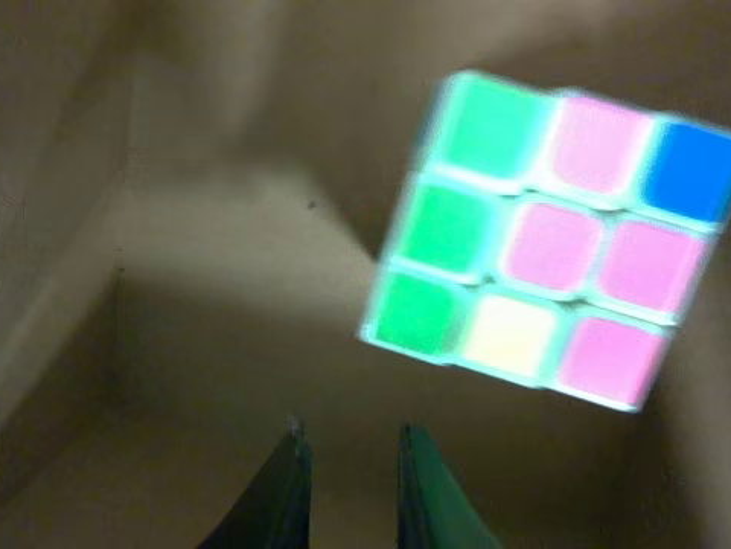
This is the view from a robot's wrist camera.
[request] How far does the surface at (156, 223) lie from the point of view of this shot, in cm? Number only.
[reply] 15.9
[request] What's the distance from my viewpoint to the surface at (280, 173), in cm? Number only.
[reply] 15.3
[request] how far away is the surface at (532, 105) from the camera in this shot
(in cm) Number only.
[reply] 9.8
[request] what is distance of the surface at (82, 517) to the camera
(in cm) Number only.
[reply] 13.6
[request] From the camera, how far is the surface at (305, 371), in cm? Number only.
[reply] 16.8
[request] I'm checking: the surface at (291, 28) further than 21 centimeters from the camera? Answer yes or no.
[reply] no
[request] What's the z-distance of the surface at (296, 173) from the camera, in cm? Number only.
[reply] 15.3
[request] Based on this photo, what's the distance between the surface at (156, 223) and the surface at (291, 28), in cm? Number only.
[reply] 7.4
